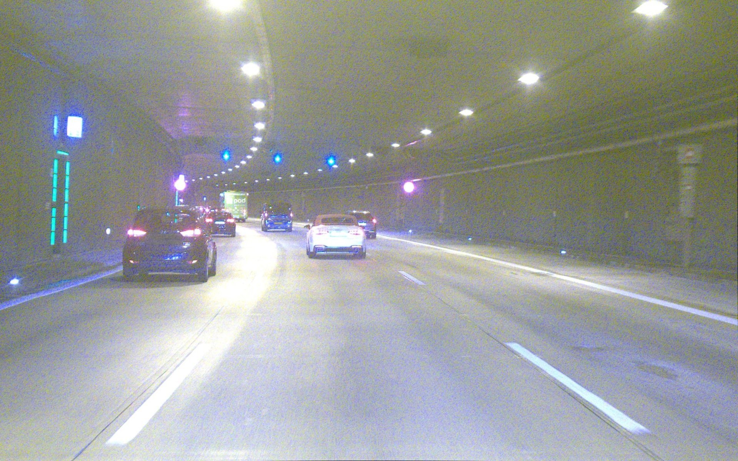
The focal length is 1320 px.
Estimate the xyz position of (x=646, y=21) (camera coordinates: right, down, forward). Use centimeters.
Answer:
(488, -354, 2298)

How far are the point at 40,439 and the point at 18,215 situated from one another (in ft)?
64.1

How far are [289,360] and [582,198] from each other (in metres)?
35.2

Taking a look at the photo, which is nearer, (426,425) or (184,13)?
(426,425)

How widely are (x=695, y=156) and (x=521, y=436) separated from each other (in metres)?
25.5

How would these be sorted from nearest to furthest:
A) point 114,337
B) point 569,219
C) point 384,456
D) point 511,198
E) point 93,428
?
point 384,456
point 93,428
point 114,337
point 569,219
point 511,198

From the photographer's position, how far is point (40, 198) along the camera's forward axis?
29731 millimetres

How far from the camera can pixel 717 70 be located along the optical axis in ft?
97.5

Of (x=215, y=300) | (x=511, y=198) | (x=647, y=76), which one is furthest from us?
(x=511, y=198)

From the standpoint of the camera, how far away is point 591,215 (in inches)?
1814

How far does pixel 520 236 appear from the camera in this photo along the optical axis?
59.2 m

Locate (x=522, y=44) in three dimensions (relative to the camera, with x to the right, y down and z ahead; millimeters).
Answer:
(3206, -3688, 27003)

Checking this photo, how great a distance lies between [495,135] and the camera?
57.1m

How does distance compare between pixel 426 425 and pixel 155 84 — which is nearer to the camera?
pixel 426 425

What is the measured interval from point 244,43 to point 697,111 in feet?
36.8

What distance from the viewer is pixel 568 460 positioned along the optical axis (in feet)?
26.9

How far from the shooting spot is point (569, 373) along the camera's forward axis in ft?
41.0

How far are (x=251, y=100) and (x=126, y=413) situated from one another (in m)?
34.8

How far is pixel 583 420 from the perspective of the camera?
9687 millimetres

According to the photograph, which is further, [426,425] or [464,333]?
[464,333]

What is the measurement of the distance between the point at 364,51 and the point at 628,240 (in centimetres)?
1501

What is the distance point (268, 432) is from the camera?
30.1ft

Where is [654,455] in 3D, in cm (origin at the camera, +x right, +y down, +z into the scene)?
(184, 145, 839)
